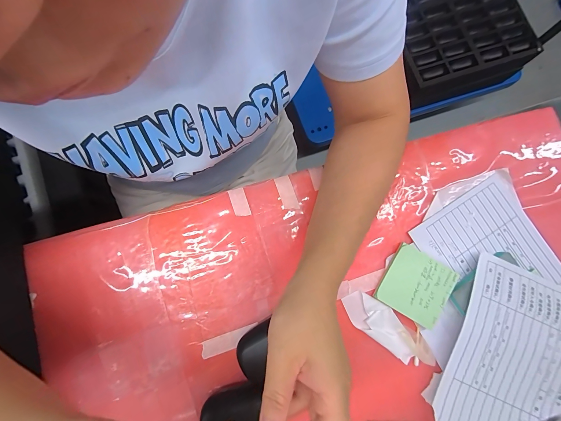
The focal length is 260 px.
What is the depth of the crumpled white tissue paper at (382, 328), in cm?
31.3
